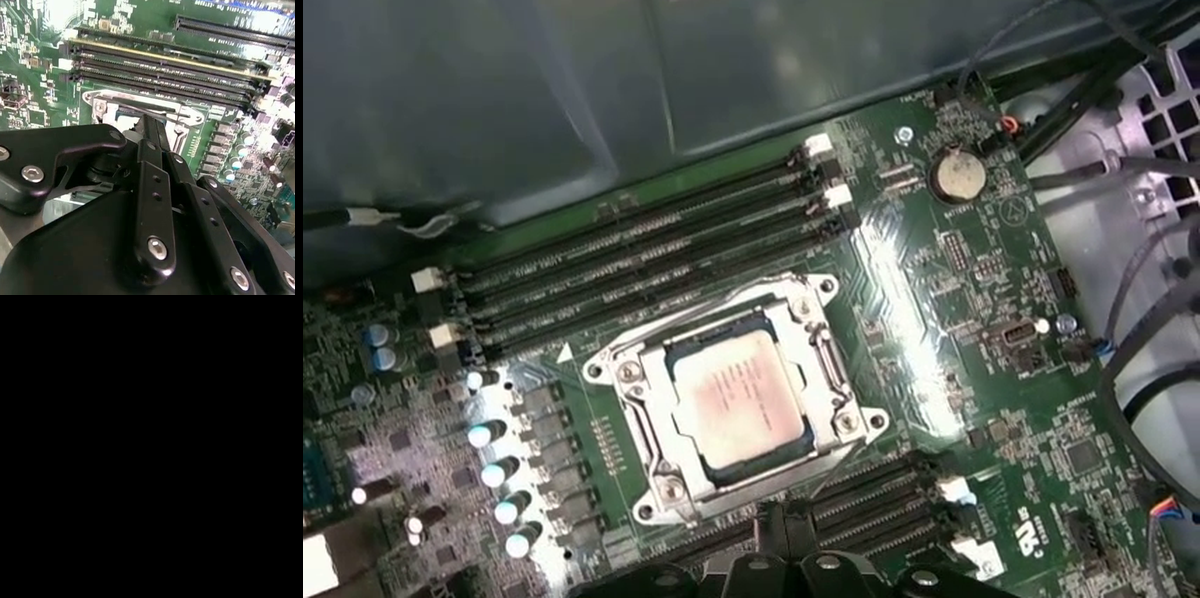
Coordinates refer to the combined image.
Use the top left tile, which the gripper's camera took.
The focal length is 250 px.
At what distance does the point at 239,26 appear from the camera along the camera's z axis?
16.7cm

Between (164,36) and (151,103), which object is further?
(151,103)

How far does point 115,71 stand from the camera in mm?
185

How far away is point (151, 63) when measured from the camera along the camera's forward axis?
0.181 meters

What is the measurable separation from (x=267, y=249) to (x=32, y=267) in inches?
3.09

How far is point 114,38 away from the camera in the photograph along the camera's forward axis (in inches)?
6.80

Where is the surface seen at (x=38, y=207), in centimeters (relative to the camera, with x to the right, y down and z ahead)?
(-3.2, 1.8, 7.0)

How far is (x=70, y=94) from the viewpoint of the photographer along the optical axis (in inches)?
7.90

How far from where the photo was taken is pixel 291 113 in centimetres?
20.2

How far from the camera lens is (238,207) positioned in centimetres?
11.0

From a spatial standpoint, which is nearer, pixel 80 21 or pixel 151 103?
pixel 80 21

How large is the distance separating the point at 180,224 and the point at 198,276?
20mm

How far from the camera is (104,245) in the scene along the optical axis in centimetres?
6.5

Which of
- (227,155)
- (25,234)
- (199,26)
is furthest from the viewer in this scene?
(227,155)

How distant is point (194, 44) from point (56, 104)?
0.399ft

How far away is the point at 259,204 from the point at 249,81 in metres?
0.135

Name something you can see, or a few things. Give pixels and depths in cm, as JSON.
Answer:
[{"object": "green motherboard", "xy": [28, 55], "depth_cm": 18.3}, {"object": "socket", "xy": [120, 104], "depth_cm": 19.7}]

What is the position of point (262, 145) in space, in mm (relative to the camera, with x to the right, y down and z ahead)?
(100, -2, 218)
